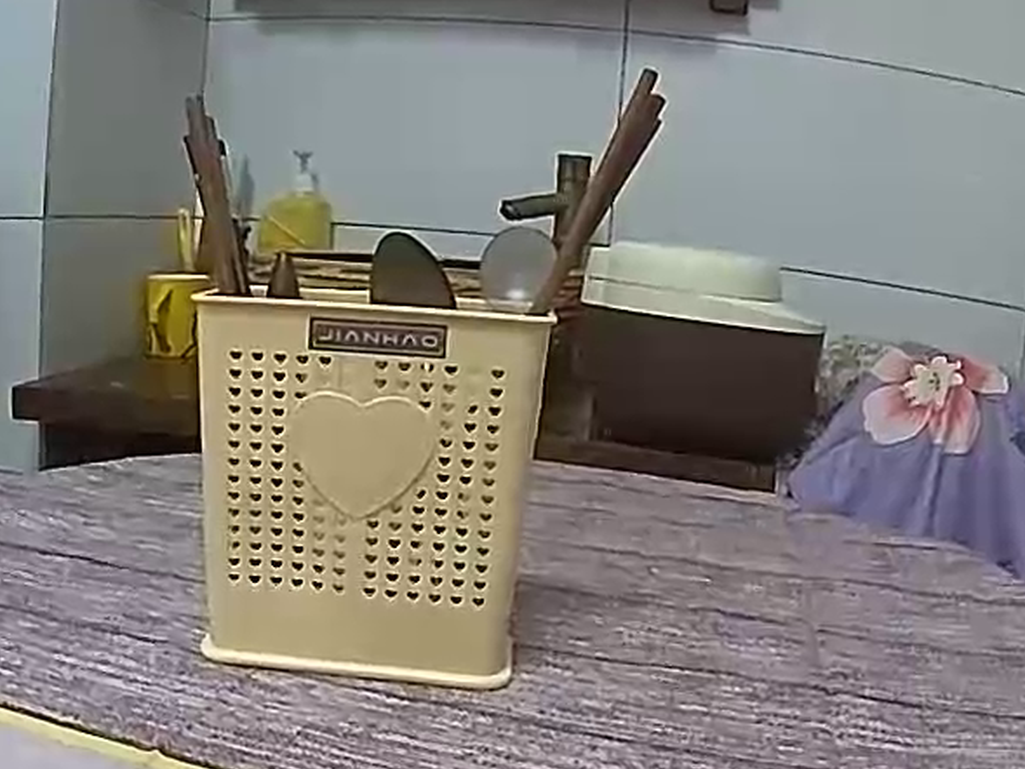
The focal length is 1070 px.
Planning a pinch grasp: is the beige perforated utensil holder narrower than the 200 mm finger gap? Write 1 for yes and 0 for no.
1
